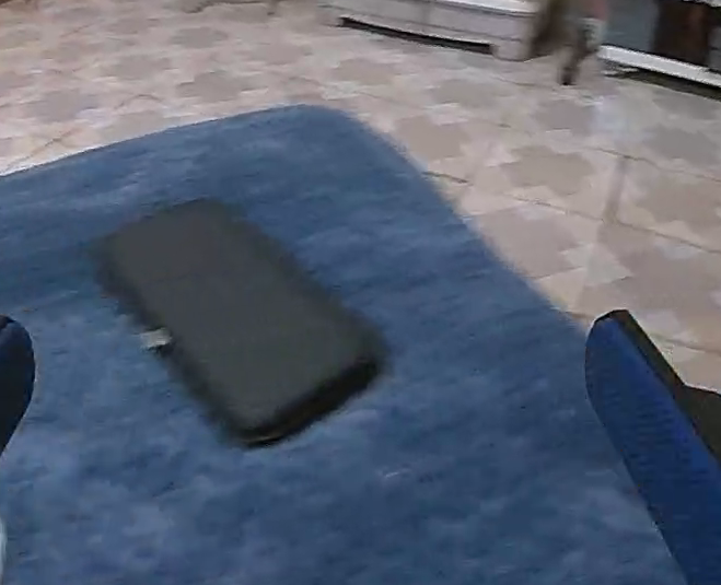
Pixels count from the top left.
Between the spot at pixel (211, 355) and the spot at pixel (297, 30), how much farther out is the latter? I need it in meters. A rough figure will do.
1.8 m.

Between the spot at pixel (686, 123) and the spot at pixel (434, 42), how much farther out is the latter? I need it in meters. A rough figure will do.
0.4 m.

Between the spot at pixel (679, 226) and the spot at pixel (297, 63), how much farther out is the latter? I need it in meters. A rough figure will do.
0.6 m.

